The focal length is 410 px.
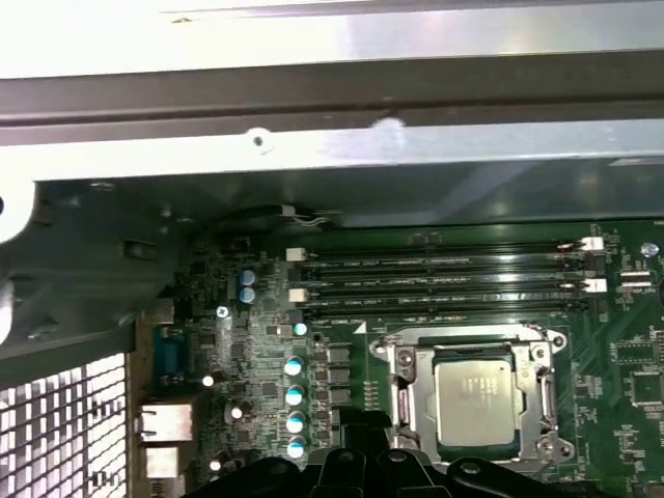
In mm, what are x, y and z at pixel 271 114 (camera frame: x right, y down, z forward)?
(-11, -25, 72)

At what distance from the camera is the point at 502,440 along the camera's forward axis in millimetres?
204

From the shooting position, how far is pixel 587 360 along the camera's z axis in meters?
0.213

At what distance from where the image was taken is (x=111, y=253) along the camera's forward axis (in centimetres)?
12.4

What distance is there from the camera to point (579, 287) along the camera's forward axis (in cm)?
20.5

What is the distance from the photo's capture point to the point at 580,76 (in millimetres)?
71

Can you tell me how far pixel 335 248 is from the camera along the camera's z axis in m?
0.219

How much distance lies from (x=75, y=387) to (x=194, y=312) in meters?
0.077

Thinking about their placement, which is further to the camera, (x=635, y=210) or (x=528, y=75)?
(x=635, y=210)

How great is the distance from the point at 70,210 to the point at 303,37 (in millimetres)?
73

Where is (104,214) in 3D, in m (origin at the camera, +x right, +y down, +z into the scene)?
(-0.066, -0.012, 0.118)

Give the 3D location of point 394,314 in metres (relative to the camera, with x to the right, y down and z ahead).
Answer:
(0.033, 0.032, 0.216)

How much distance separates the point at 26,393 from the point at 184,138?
10.7 centimetres

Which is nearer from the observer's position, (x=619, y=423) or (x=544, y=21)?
(x=544, y=21)

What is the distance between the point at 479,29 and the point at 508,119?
0.054 feet

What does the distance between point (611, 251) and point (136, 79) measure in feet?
0.775

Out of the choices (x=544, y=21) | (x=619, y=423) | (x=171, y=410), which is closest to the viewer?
(x=544, y=21)

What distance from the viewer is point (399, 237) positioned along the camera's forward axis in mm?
219

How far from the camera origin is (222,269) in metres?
0.221

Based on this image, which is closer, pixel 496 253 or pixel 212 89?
pixel 212 89

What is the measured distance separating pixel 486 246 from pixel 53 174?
194mm

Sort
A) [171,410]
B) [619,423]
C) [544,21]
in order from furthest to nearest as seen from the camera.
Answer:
1. [619,423]
2. [171,410]
3. [544,21]

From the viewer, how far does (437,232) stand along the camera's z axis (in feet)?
0.717
